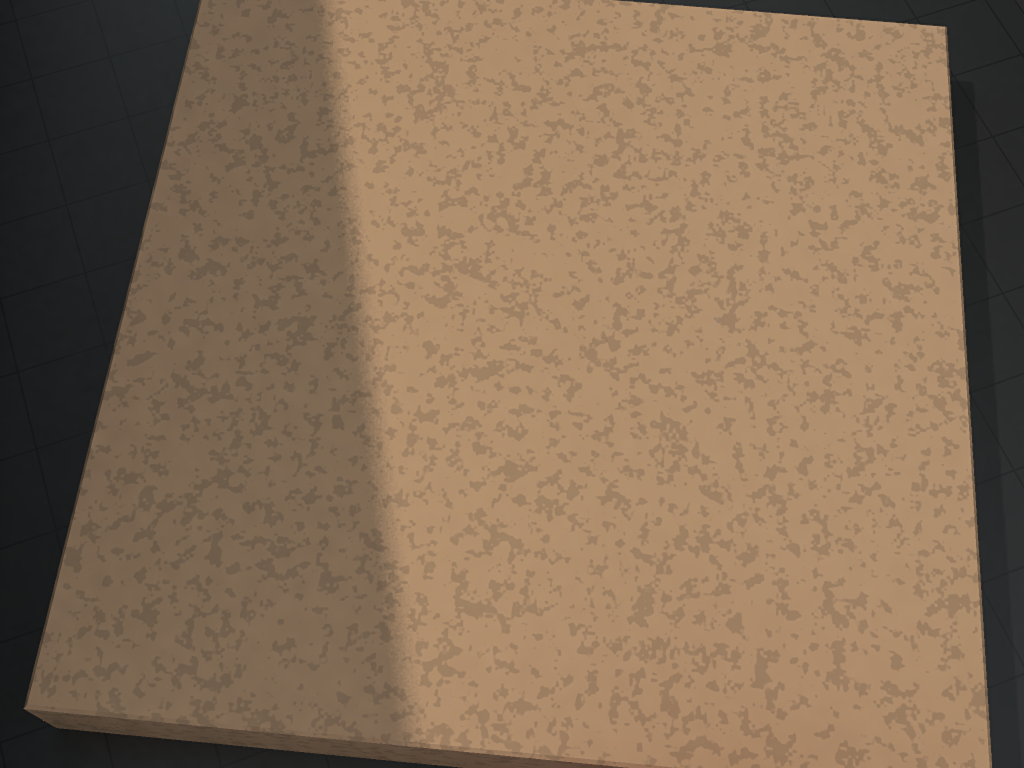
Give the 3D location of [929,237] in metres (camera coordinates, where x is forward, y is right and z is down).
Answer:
(0.310, 0.100, -0.035)

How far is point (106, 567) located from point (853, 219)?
0.622 ft

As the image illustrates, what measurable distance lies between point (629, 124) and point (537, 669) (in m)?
0.138

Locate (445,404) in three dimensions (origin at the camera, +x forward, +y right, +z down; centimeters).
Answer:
(29.0, -1.5, 0.5)

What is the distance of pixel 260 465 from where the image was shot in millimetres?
284

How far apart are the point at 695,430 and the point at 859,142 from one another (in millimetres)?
90

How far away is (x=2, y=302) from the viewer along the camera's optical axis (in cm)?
32.6

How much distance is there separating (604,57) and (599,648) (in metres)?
0.153

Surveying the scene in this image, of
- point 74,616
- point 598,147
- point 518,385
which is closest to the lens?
point 74,616

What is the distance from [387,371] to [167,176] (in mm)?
76

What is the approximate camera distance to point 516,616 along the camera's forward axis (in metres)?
0.270

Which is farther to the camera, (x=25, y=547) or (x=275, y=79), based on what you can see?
(x=275, y=79)

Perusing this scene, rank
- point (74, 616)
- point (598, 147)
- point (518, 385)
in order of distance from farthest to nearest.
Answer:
point (598, 147) > point (518, 385) > point (74, 616)

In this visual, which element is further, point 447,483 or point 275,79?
point 275,79

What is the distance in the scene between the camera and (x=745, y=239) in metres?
0.309

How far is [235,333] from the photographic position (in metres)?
0.297

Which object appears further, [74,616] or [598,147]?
[598,147]

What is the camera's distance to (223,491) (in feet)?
0.922

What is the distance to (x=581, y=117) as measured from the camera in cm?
32.4

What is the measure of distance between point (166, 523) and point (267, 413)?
0.032 meters

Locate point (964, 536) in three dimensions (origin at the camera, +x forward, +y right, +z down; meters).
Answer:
(0.279, 0.097, 0.033)

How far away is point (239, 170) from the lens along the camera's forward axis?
0.316 m

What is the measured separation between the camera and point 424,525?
278mm
